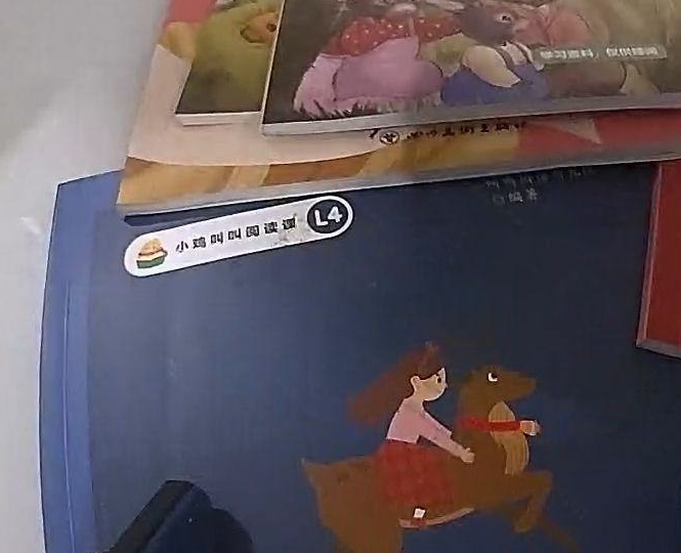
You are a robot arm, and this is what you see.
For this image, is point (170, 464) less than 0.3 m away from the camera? Yes.
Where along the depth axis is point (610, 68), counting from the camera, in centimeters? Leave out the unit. 14.0
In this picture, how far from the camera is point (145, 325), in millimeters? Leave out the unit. 139
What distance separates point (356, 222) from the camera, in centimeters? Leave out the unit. 14.5
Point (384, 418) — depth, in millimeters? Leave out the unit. 122
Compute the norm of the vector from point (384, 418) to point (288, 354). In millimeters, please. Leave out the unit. 24
